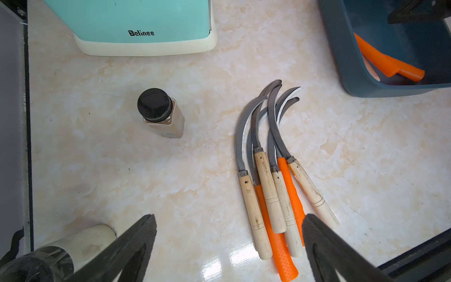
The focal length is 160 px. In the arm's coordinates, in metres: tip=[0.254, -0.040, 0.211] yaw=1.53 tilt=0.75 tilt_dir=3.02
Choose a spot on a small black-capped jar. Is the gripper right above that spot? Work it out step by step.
Small black-capped jar: at (158, 109)
Where the gripper would land: (219, 196)
Gap right in the image ~ -0.083 m
Gap up in the image ~ 0.111 m
Image right, in the arm's axes = (cos(yaw), sin(yaw)) = (cos(1.53), sin(1.53)) = (0.041, 0.999)
Image up, in the arm's axes = (-sin(yaw), cos(yaw)) = (-0.999, 0.041)
Move = gap right * image right + gap up * image up = -0.083 * (0.041, 0.999) + 0.111 * (-0.999, 0.041) = (-0.114, -0.078) m
New position = tip + move = (0.254, -0.040) + (-0.114, -0.078) = (0.140, -0.118) m
Length of the move = sqrt((-0.114)**2 + (-0.078)**2) = 0.138 m
Lined up (within 0.02 m)? 0.138 >= 0.02, so no
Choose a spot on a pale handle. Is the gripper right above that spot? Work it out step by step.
Pale handle: at (271, 198)
Where the gripper would land: (219, 196)
Gap right in the image ~ 0.087 m
Gap up in the image ~ -0.001 m
Image right, in the arm's axes = (cos(yaw), sin(yaw)) = (cos(1.53), sin(1.53)) = (0.041, 0.999)
Image up, in the arm's axes = (-sin(yaw), cos(yaw)) = (-0.999, 0.041)
Move = gap right * image right + gap up * image up = 0.087 * (0.041, 0.999) + (-0.001) * (-0.999, 0.041) = (0.005, 0.087) m
New position = tip + move = (0.254, -0.040) + (0.005, 0.087) = (0.259, 0.047) m
Length of the move = sqrt(0.005**2 + 0.087**2) = 0.087 m
Lined up (within 0.02 m)? 0.087 >= 0.02, so no
